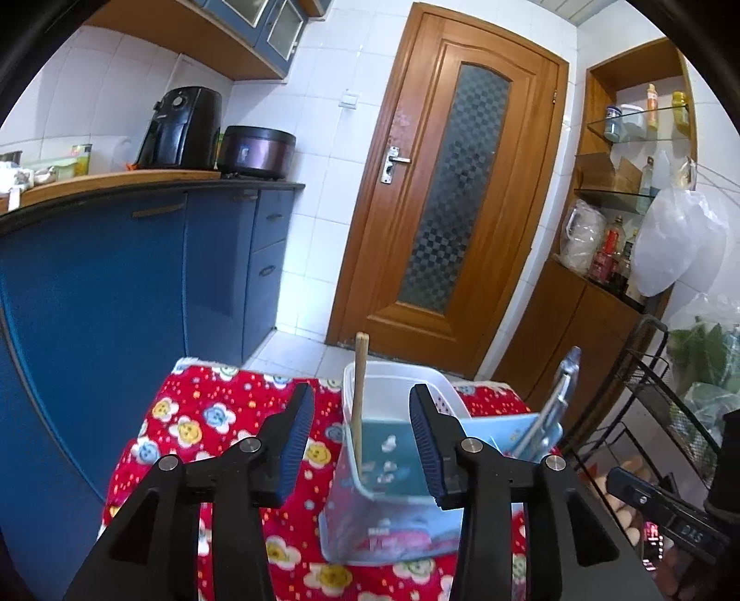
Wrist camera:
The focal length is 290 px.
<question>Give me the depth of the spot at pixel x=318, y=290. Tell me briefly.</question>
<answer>Maybe 1.426 metres.</answer>
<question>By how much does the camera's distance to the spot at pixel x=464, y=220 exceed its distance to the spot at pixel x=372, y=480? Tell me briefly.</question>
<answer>Around 1.024 metres deeper.</answer>
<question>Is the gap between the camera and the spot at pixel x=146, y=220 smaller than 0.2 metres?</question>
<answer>nope</answer>
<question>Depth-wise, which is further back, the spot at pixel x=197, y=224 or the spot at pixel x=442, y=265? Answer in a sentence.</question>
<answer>It would be the spot at pixel x=442, y=265.</answer>
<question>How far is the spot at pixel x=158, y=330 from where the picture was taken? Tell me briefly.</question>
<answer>Close to 0.540 metres.</answer>
